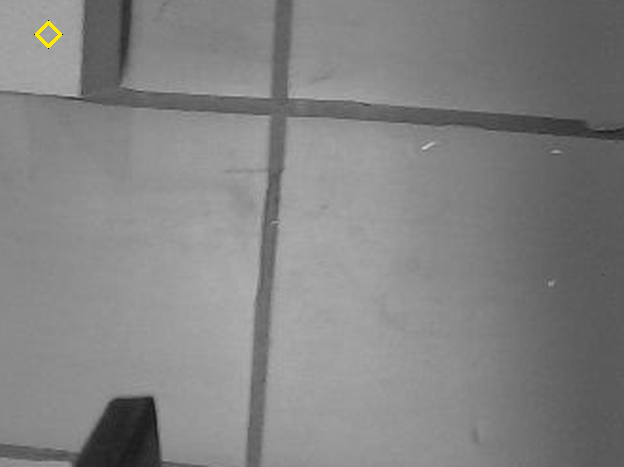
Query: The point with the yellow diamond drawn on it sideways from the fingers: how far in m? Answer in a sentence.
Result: The lateral move that lines the hand up with the point with the yellow diamond drawn on it is 0.177 m to the left.
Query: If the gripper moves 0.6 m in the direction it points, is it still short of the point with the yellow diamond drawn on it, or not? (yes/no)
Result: No.
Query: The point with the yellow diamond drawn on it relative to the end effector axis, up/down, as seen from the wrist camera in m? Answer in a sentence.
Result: The up/down move of the end effector in its own frame that lines it up with the point with the yellow diamond drawn on it is 0.060 m up.
